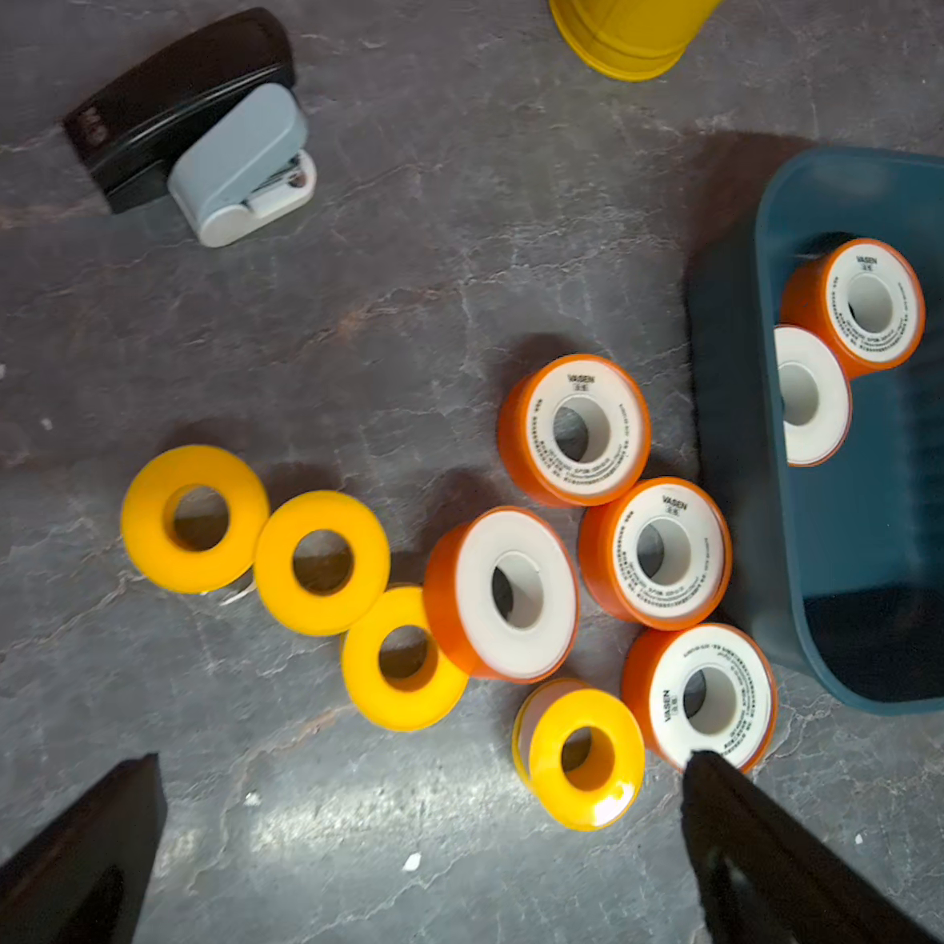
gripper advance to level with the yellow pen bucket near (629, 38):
11.5 inches.
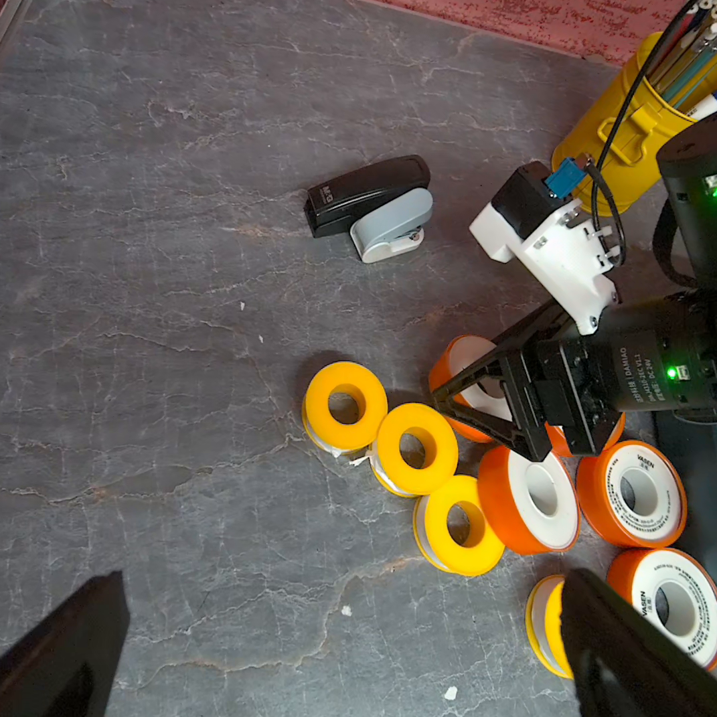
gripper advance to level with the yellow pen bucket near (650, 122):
12.9 inches.
